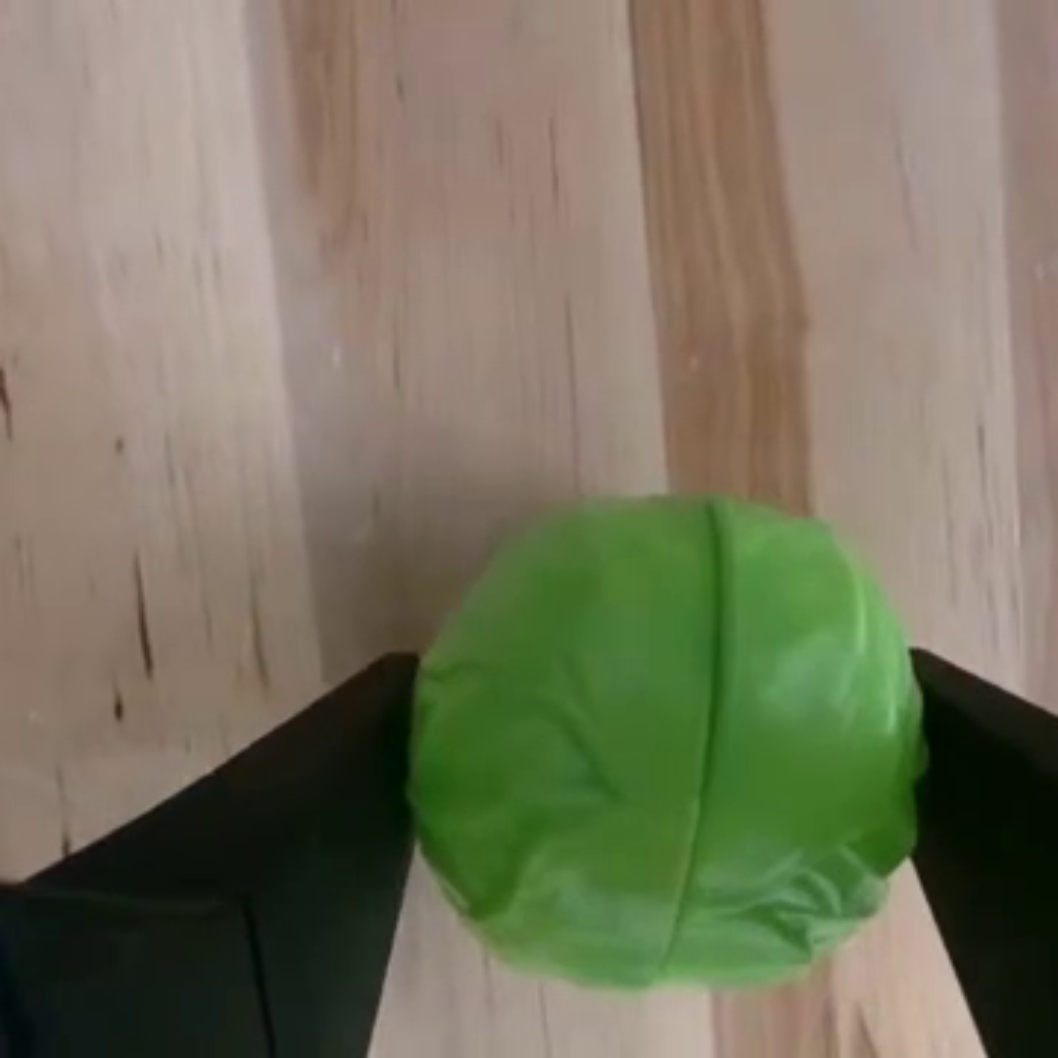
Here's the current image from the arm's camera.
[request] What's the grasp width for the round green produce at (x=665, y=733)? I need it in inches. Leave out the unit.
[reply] 1.9
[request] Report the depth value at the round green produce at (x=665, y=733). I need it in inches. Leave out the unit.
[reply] 3.2
